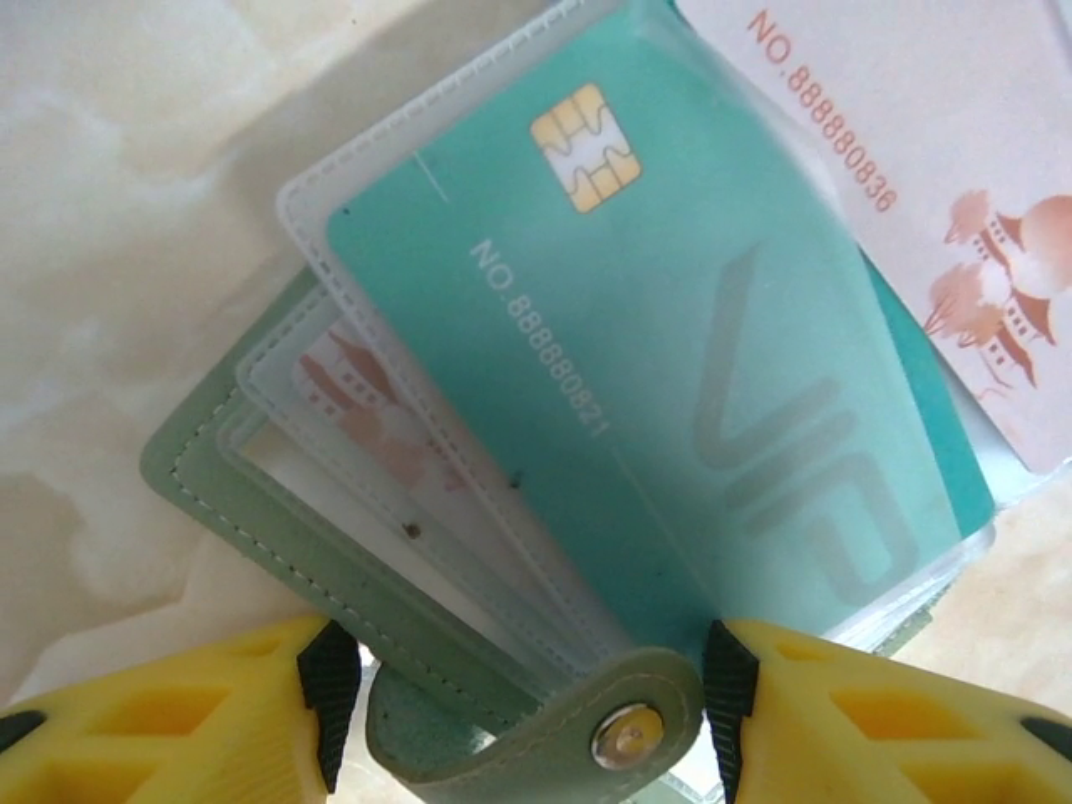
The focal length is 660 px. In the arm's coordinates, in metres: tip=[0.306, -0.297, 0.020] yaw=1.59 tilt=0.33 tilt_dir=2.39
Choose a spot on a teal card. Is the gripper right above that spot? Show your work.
Teal card: at (642, 310)
Going straight down, the gripper lands at: (530, 648)
Offset right in the picture ≈ 0.011 m
Offset up in the picture ≈ 0.049 m
Picture right, in the arm's axes = (cos(yaw), sin(yaw)) = (cos(1.59), sin(1.59)) = (-0.019, 1.000)
Picture up, in the arm's axes = (-sin(yaw), cos(yaw)) = (-1.000, -0.019)
Move = offset right × picture right + offset up × picture up = 0.011 × (-0.019, 1.000) + 0.049 × (-1.000, -0.019) = (-0.049, 0.010) m
Goal = tip + move = (0.306, -0.297) + (-0.049, 0.010) = (0.257, -0.287) m
Distance to move = √((-0.049)² + 0.010²) = 0.050 m
Lined up (within 0.02 m)? 0.050 ≥ 0.02, so no
